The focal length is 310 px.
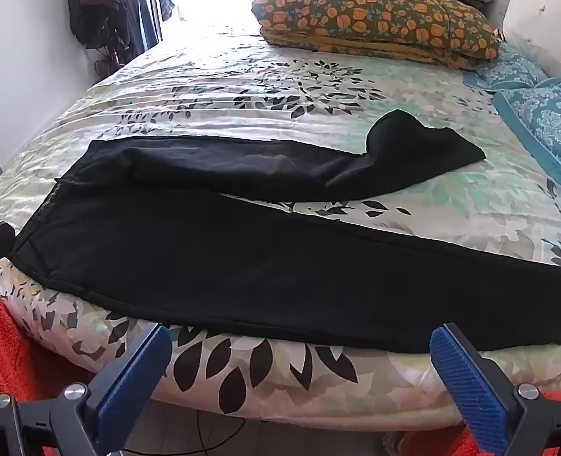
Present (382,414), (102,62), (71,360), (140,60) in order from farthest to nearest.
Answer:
(102,62)
(140,60)
(71,360)
(382,414)

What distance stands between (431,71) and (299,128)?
27.08 inches

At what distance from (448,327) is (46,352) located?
484 mm

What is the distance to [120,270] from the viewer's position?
34.0cm

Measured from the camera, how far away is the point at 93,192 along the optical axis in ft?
1.42

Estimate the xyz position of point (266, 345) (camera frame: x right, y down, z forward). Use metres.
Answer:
(-0.015, 0.117, 0.292)

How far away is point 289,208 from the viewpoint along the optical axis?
1.424 ft

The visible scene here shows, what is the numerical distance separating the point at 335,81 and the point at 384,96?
150mm

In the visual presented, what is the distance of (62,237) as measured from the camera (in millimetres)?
366

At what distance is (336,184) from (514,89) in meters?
0.82

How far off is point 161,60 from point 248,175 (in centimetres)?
91.0

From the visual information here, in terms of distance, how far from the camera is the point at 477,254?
35.5 cm

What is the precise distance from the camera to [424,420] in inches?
9.69

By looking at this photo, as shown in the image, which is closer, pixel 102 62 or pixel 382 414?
pixel 382 414

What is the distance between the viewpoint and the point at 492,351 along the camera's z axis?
26.3 centimetres

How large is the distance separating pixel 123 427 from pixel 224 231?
0.32m

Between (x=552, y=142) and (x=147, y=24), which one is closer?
(x=552, y=142)

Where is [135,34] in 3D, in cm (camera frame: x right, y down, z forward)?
(-129.6, -169.3, 207.3)

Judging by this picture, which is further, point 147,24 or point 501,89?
point 147,24

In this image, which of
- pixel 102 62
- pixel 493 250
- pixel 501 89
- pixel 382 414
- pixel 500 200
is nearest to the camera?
pixel 382 414

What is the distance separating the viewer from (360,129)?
2.001 ft

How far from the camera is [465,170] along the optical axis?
0.50 meters

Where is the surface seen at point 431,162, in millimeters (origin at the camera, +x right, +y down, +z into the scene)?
(275, -121, 504)
